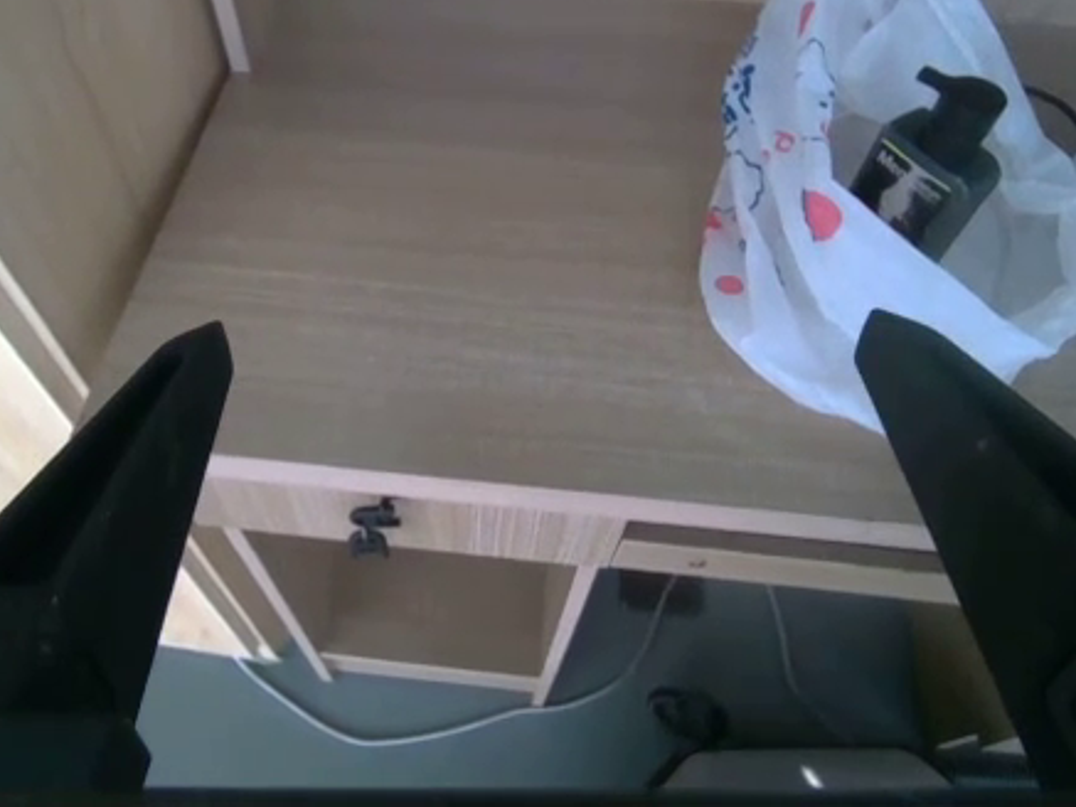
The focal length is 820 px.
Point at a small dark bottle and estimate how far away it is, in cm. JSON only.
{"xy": [927, 178], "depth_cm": 43.9}
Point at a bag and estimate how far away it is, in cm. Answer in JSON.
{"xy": [872, 15], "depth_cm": 55.7}
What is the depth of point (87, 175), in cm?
46.9
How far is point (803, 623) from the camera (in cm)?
108.7
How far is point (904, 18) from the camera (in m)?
0.542
